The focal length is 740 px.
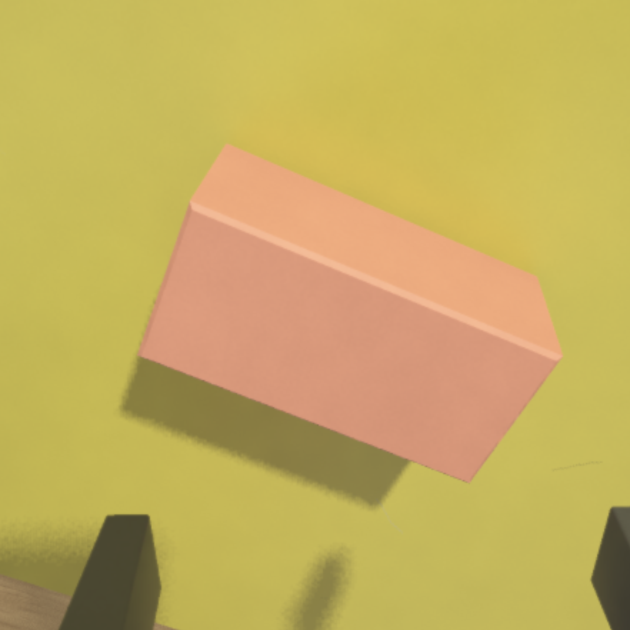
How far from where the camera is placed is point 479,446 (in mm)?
160

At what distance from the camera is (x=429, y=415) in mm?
157

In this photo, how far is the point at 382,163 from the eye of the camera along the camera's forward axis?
0.167 meters

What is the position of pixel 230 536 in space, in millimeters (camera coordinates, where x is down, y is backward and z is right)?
(70, -235, -27)

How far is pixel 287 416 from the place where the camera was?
207 millimetres

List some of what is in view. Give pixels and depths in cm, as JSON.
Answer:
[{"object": "block", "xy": [349, 317], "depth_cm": 14.7}]

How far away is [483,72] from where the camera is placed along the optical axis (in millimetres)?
155

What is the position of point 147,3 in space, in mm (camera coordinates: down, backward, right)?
(-65, -155, -35)

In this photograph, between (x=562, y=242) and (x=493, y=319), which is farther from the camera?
(x=562, y=242)

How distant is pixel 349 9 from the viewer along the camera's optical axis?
151 millimetres

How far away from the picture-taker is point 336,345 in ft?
0.493

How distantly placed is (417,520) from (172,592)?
9.1 cm

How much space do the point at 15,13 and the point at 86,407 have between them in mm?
106

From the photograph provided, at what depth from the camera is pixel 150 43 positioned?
0.521 ft

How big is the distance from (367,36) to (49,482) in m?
0.163

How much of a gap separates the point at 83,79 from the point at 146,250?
0.139 feet
